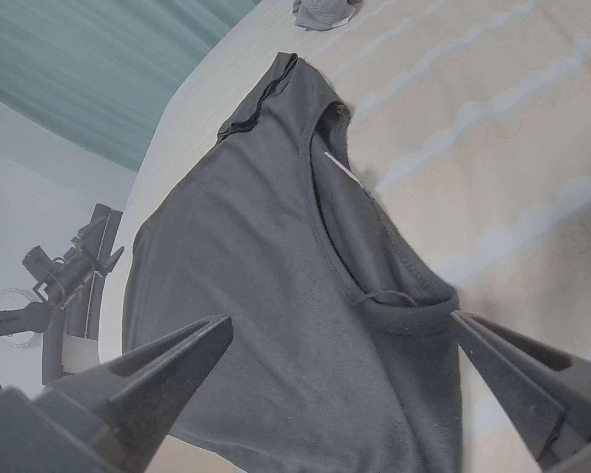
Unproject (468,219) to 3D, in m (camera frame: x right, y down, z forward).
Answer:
(0.092, -0.007, 0.107)

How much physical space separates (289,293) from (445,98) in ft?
0.599

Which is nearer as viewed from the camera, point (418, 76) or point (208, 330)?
point (208, 330)

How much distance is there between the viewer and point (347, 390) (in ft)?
0.429

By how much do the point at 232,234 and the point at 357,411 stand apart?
194 millimetres

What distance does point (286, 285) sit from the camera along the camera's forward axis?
184mm

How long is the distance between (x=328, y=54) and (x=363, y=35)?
5.0 centimetres

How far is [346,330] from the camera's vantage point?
0.463 ft

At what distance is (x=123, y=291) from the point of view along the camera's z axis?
1.897 ft

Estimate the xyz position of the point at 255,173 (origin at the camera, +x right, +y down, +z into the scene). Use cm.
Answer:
(-4.5, -6.7, 25.4)

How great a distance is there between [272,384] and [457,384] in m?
0.129

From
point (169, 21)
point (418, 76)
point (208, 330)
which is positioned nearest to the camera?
point (208, 330)

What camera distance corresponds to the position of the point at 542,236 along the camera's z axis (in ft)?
0.254

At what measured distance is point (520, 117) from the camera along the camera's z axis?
0.090 m

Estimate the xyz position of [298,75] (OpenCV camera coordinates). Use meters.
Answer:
(-0.002, -0.184, 0.238)

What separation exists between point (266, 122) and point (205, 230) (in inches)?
6.02

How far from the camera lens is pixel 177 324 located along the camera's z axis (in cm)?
29.1

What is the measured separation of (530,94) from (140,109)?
7.768 feet

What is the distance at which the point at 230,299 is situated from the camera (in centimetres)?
22.7

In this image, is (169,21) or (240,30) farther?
(169,21)

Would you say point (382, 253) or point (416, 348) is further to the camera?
point (382, 253)

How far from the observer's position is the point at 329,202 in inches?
6.64

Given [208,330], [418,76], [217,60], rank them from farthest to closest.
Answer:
1. [217,60]
2. [418,76]
3. [208,330]
